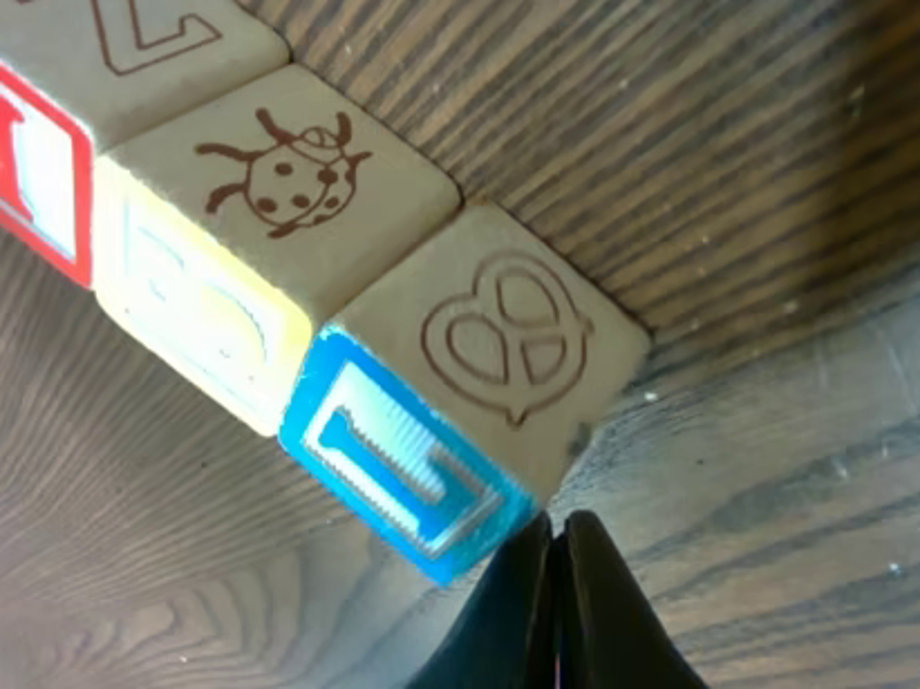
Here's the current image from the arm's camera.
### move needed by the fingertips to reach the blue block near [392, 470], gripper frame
left: 1.8 cm, up: 1.7 cm, back: 0.5 cm

